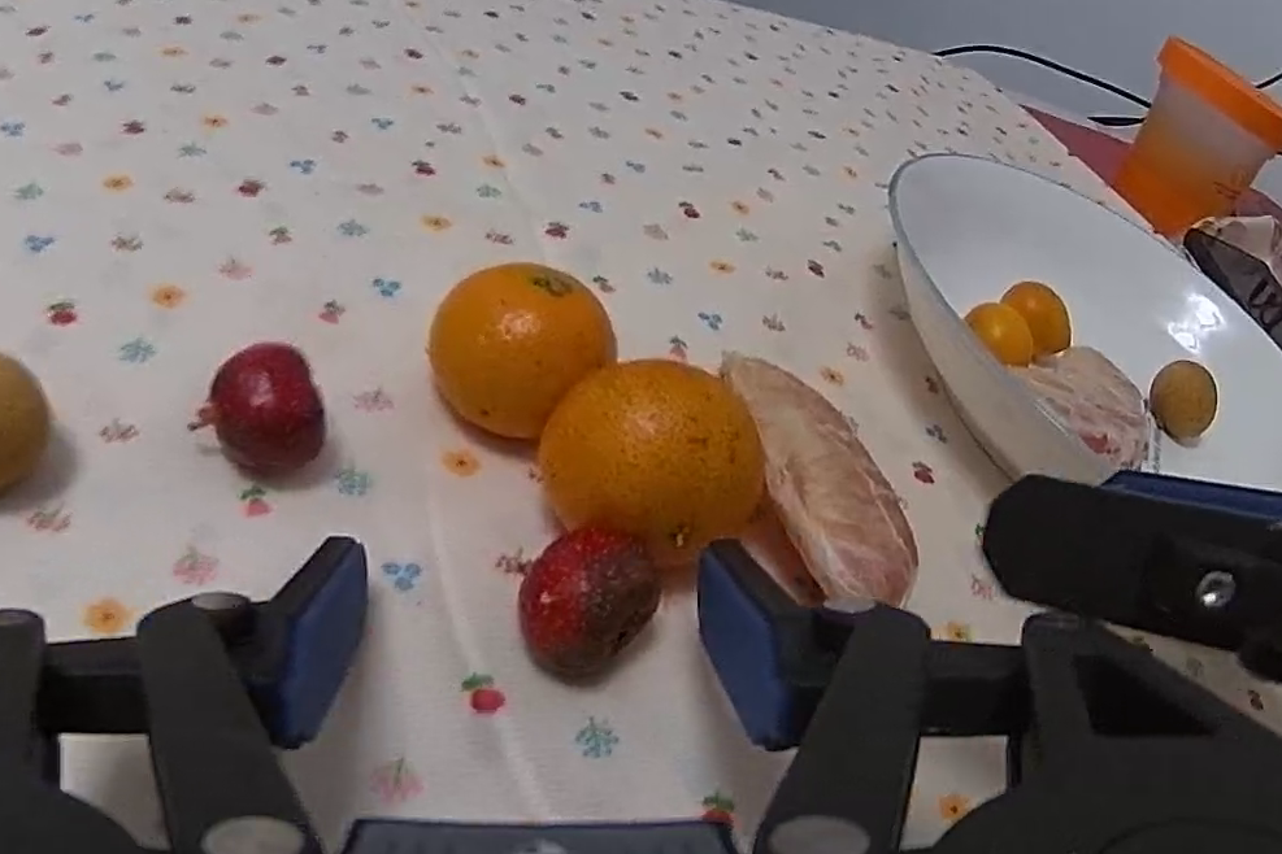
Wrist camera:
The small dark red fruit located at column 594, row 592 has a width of 2.7 cm.
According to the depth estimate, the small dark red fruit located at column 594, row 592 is 15.7 cm from the camera.
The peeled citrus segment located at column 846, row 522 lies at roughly 18.3 cm from the camera.
